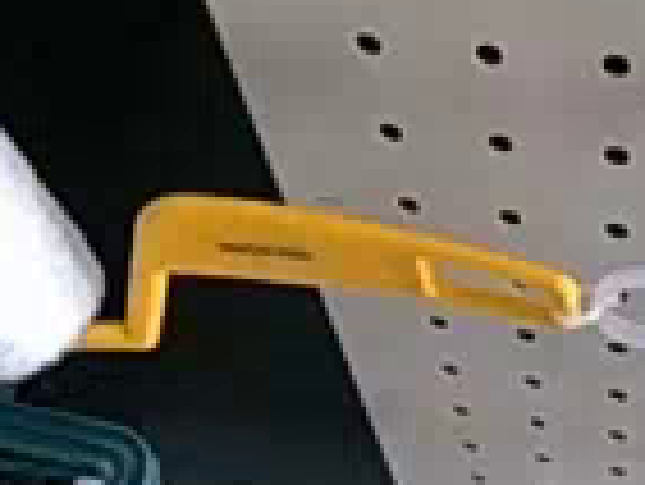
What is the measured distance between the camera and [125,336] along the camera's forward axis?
9.87 inches

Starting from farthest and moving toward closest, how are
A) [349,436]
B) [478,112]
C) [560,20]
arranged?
[349,436] → [478,112] → [560,20]

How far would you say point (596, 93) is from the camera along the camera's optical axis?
8.60 inches

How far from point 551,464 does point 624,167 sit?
0.576 feet

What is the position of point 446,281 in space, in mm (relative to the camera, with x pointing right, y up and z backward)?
(25, -8, -195)

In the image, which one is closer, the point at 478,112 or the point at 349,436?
the point at 478,112

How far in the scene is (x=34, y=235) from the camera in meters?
0.22

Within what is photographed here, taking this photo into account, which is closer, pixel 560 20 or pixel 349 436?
pixel 560 20

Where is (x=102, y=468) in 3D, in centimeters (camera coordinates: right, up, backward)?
(-5.1, -5.5, -25.5)

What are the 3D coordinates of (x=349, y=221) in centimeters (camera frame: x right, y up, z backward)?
(0.6, 0.4, -19.2)

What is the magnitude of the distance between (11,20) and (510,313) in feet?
0.75

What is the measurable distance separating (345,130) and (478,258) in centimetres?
8.9

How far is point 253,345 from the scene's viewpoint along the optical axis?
1.478 feet

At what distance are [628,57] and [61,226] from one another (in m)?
0.13

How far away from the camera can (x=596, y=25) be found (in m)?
0.20

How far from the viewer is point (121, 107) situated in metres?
0.36

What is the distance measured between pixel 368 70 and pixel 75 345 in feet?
0.31

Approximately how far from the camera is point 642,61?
0.21m

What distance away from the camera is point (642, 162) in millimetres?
231

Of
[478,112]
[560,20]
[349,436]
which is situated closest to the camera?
[560,20]

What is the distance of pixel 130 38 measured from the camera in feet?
1.07

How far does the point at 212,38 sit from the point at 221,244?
0.12 meters
